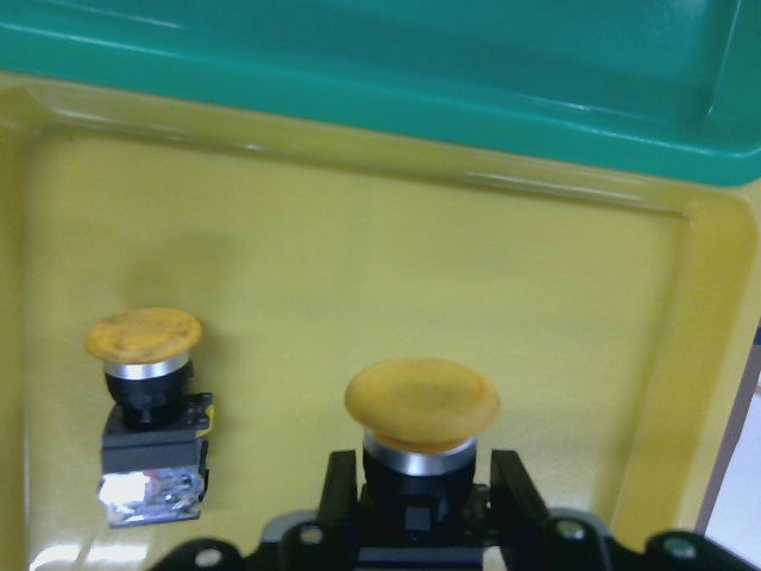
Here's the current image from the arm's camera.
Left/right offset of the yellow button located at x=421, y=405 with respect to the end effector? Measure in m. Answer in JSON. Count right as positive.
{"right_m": -0.002}

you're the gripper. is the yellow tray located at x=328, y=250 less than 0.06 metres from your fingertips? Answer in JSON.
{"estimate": false}

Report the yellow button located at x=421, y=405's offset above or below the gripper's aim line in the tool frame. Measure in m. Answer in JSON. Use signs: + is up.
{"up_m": 0.029}

